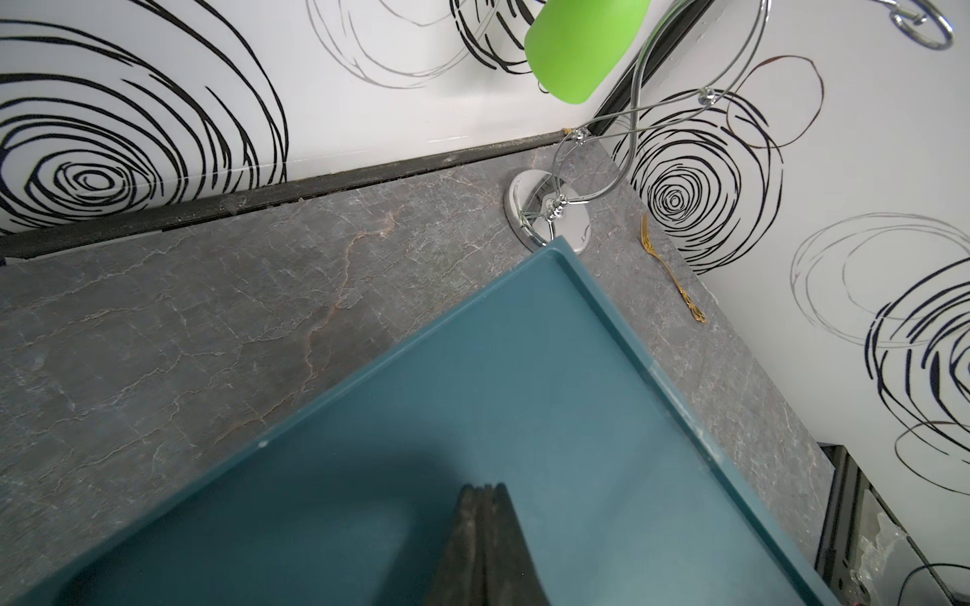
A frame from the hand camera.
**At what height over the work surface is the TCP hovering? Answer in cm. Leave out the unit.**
22.6

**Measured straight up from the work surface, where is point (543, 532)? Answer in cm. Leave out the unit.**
22.1

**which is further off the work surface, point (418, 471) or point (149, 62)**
point (418, 471)

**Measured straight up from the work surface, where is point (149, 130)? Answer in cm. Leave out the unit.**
4.9

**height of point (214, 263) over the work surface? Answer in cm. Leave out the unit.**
0.0

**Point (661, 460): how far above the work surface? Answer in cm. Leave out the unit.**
22.4

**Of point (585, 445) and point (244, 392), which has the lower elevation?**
point (244, 392)

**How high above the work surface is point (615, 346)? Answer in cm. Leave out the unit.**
22.5

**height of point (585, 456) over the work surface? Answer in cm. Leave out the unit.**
22.3

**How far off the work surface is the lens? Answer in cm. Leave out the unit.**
32.4

